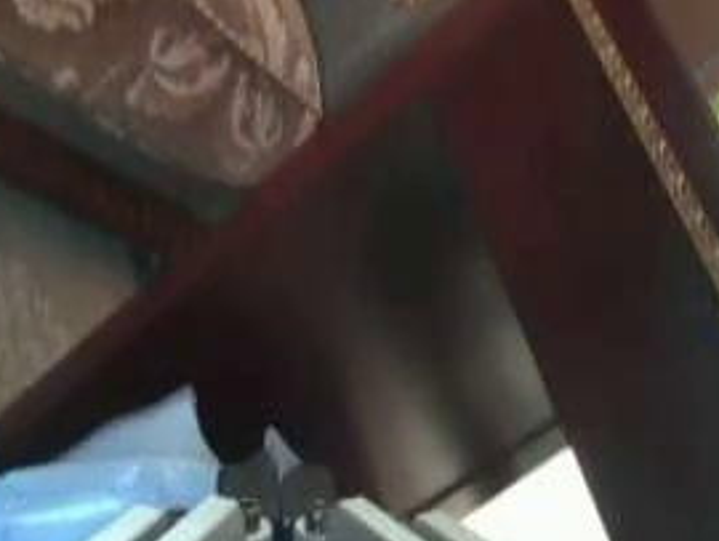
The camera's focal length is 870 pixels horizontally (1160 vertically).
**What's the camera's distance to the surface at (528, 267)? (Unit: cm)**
The surface at (528, 267) sits about 67.0 cm away.

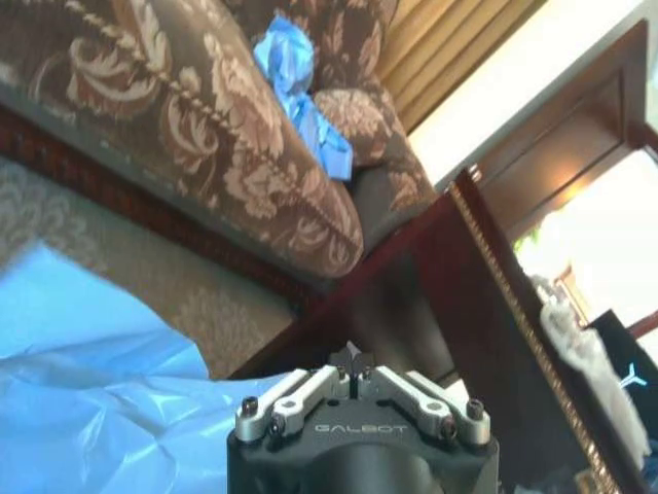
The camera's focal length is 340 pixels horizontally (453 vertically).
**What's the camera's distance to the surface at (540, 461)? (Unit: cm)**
The surface at (540, 461) sits about 50.4 cm away.

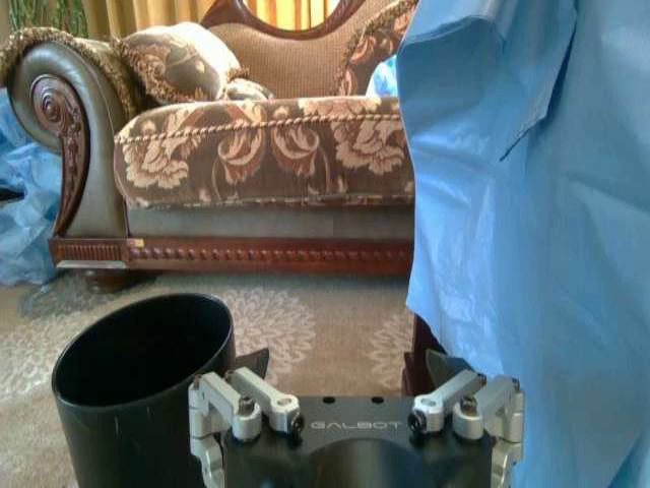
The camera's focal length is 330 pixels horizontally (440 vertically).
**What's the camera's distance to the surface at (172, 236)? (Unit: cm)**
The surface at (172, 236) sits about 105.9 cm away.

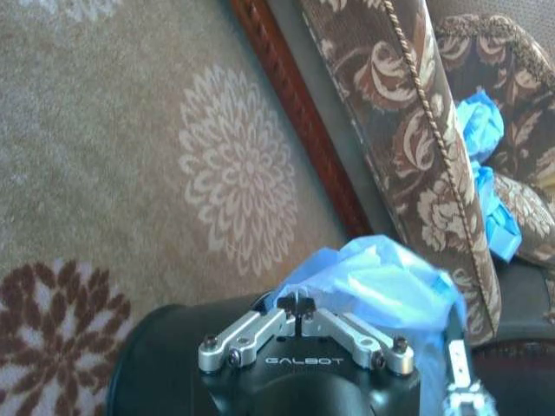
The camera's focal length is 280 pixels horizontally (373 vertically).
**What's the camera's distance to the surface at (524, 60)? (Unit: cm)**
The surface at (524, 60) sits about 112.8 cm away.

